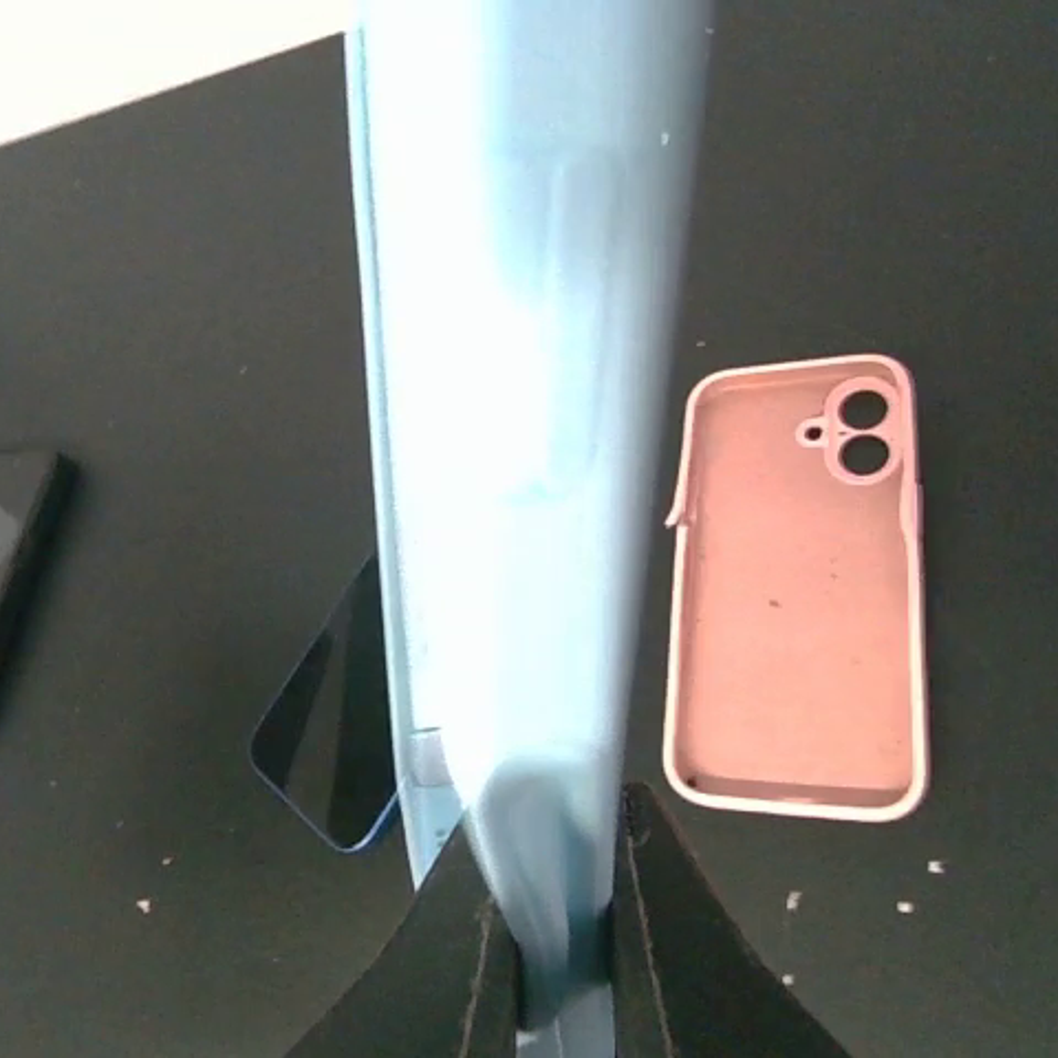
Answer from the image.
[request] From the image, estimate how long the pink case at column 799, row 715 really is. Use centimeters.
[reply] Looks like 15.2 cm.
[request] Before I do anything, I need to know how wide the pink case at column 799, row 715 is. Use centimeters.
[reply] About 7.6 cm, judging by the image.
